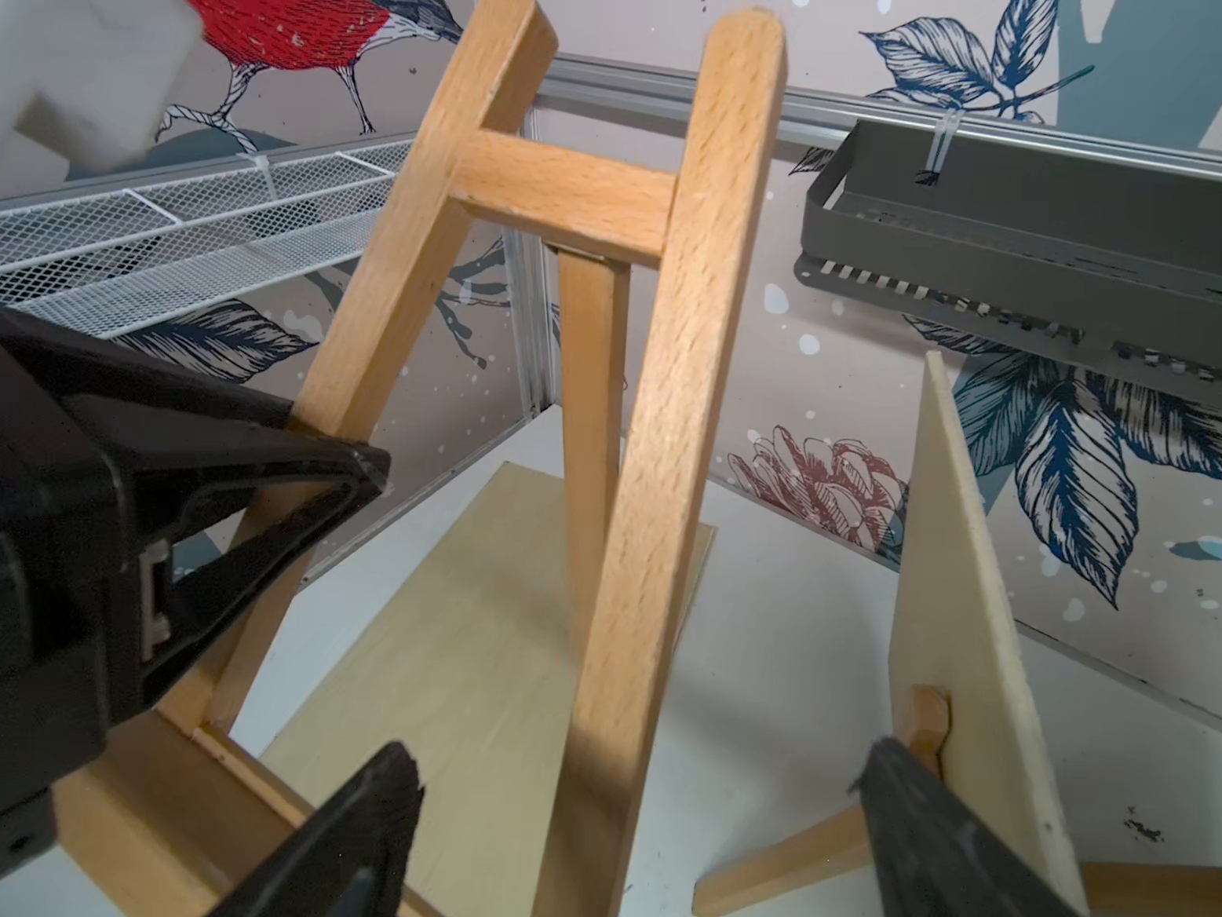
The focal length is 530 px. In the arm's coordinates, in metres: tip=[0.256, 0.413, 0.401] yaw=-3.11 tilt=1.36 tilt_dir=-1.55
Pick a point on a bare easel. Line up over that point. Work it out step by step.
Bare easel: pixel (173, 812)
Where the gripper would land: (641, 848)
Error right in the image ≈ -0.123 m
Error up in the image ≈ 0.012 m
Image right, in the arm's axes = (cos(yaw), sin(yaw)) = (cos(-3.11), sin(-3.11)) = (-1.000, -0.032)
Image up, in the arm's axes = (-sin(yaw), cos(yaw)) = (0.032, -1.000)
Move = error right · image right + error up · image up = -0.123 · (-1.000, -0.032) + 0.012 · (0.032, -1.000) = (0.123, -0.008) m
Goal = tip + move = (0.256, 0.413) + (0.123, -0.008) = (0.379, 0.405) m
Distance to move = √(0.123² + (-0.008)²) = 0.123 m
Already lined up (within 0.02 m)? 0.123 ≥ 0.02, so no
